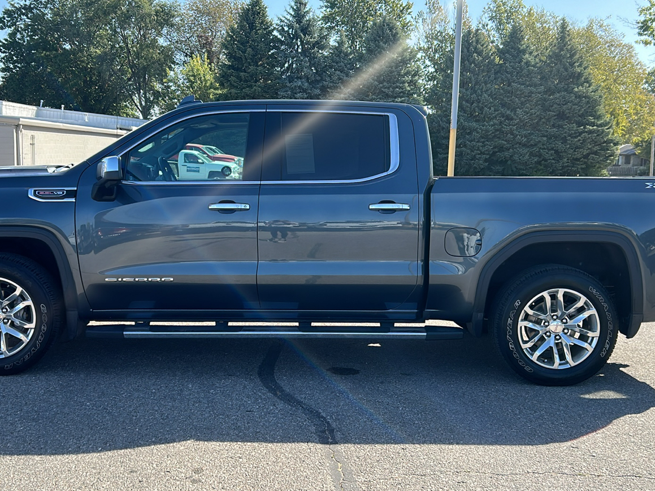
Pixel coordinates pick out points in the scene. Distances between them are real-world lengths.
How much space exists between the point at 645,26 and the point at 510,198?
26423 mm

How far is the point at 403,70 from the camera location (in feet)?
119

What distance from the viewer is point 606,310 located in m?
4.68

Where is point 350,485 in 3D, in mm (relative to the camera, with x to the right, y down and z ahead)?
(109, 1171, 3213)

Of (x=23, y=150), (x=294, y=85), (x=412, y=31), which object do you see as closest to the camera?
(x=23, y=150)

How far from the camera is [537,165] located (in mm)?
35990

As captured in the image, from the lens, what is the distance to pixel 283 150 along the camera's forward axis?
15.6 ft

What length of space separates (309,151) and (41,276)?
212cm

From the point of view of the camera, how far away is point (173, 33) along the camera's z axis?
64.4 metres

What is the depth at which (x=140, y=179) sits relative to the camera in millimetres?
4668

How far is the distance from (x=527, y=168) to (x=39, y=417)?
113ft

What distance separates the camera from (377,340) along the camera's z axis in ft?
18.9

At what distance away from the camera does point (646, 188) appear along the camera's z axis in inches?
183

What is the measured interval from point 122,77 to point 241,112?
61451 mm

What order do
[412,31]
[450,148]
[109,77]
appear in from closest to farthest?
[450,148]
[412,31]
[109,77]

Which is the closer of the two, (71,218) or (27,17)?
(71,218)

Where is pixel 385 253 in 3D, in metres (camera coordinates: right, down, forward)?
(0.40, 0.06, 4.60)

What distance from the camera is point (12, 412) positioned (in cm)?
397

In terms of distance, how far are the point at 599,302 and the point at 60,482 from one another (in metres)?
3.62

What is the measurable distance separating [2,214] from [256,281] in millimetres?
1840

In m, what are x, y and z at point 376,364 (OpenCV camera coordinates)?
(0.38, 0.94, 5.21)

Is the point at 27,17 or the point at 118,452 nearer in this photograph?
the point at 118,452
